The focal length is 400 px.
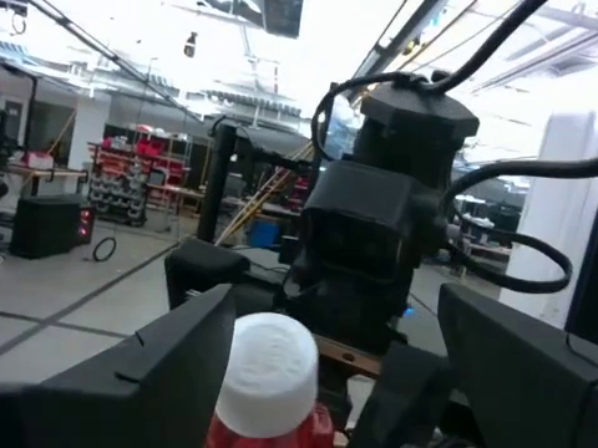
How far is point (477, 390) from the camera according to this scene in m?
0.087

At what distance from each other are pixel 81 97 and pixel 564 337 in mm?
6330

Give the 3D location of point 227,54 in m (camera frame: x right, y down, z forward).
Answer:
(-0.924, -2.193, 5.227)

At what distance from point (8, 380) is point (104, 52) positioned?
459.9 centimetres

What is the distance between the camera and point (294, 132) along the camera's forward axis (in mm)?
5427

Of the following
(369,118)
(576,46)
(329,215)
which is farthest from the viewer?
(576,46)

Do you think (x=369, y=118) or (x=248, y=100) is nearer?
(x=369, y=118)

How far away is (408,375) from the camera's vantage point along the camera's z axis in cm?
16.2

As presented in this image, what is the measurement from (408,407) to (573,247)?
429.8 centimetres

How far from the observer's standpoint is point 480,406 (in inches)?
3.40

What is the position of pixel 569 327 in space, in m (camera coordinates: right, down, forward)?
(0.398, 0.153, 0.582)

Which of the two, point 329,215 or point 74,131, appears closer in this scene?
point 329,215

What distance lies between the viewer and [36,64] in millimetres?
5356

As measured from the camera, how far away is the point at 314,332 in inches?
7.75

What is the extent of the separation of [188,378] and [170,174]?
591.8 centimetres

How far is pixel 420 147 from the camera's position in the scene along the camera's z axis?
8.35 inches

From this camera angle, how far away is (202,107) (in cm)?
550.2
